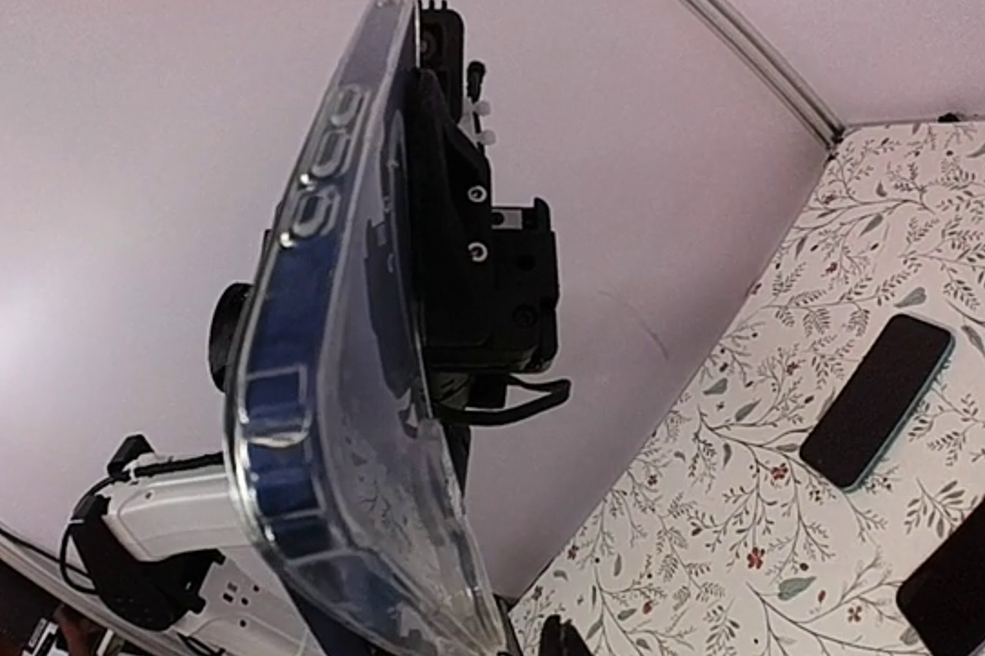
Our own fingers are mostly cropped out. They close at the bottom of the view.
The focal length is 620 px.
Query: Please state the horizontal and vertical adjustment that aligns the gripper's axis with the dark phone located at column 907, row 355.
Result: The in-plane displacement from the gripper axis to the dark phone located at column 907, row 355 amounts to 33.2 centimetres right and 9.3 centimetres down.
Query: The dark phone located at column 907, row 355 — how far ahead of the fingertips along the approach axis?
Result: Approximately 28.5 centimetres.
